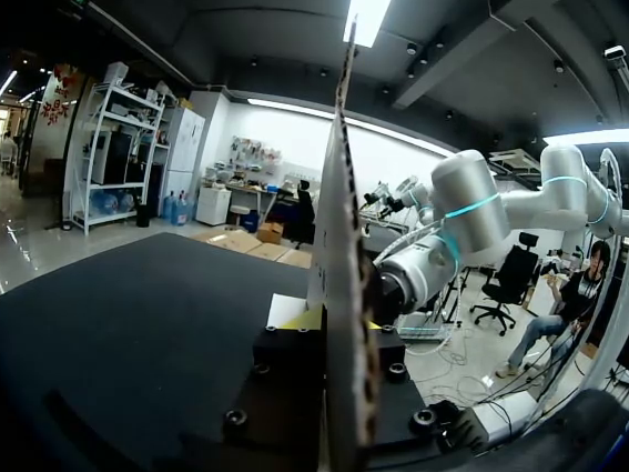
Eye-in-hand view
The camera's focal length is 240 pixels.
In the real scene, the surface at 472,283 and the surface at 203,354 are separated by 15.6 ft, point to point.
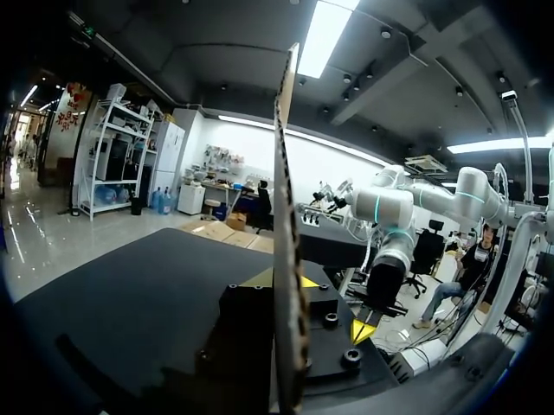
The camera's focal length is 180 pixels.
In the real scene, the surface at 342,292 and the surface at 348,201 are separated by 2.7 ft, point to point.
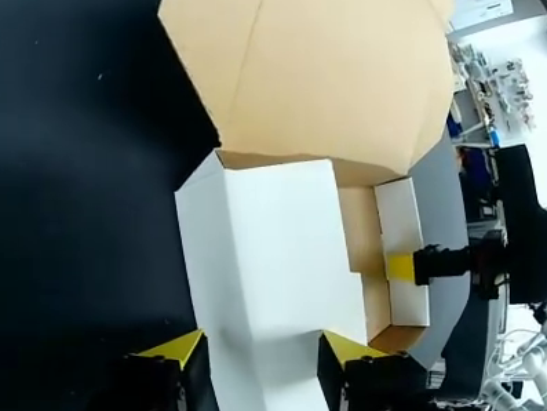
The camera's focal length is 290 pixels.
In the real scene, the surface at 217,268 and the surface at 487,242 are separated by 0.6 ft, point to point.
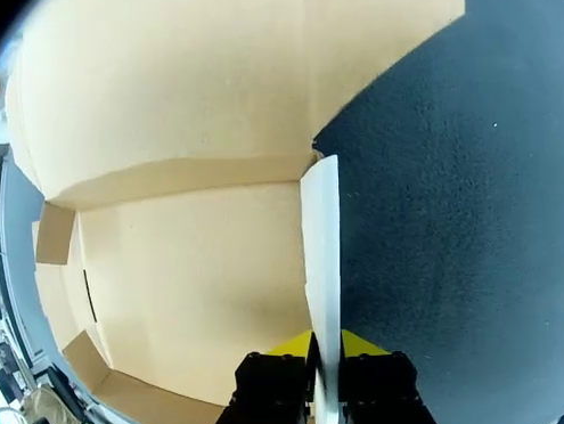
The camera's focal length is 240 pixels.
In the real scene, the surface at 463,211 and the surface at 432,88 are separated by 0.2 ft, point to point.
